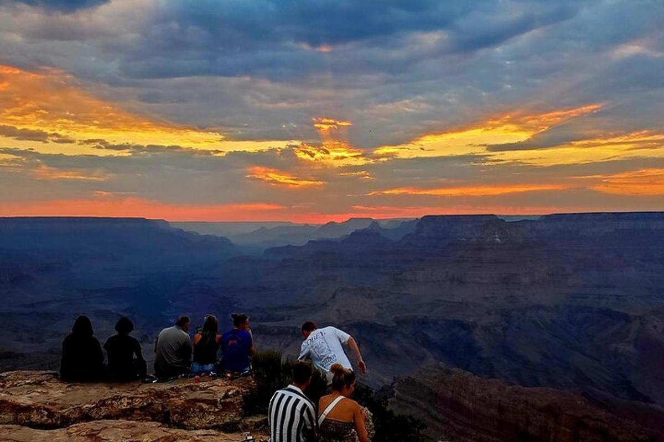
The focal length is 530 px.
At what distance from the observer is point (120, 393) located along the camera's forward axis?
30.8 ft

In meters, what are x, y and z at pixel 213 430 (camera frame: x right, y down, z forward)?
(-1.82, 3.23, 8.14)

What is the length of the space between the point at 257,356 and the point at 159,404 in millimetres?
2465

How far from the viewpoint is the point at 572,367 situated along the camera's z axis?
2768 inches

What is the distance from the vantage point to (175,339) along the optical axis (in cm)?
1066

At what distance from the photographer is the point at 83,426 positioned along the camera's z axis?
26.3ft

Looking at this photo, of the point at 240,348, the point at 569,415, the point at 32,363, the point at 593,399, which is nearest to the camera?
the point at 240,348

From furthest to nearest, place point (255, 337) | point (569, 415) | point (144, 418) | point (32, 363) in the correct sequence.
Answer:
point (255, 337) → point (32, 363) → point (569, 415) → point (144, 418)

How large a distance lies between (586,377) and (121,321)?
69054 mm

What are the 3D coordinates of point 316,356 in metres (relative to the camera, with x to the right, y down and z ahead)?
(-0.23, 2.10, 8.14)

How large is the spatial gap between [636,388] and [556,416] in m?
41.9

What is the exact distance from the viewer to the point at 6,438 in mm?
7758

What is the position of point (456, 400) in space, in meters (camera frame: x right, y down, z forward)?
(8.57, 12.38, 36.38)

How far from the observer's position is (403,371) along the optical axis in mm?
66562

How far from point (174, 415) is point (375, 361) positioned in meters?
63.0

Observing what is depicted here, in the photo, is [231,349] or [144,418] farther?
[231,349]

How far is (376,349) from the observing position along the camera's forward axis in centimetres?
7250

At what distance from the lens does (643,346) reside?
249 ft

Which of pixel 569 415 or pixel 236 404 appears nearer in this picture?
pixel 236 404

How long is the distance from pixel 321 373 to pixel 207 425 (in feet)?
6.49

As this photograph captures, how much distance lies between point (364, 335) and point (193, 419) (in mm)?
69086

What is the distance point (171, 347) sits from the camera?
1059 centimetres

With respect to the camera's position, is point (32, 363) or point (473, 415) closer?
point (473, 415)
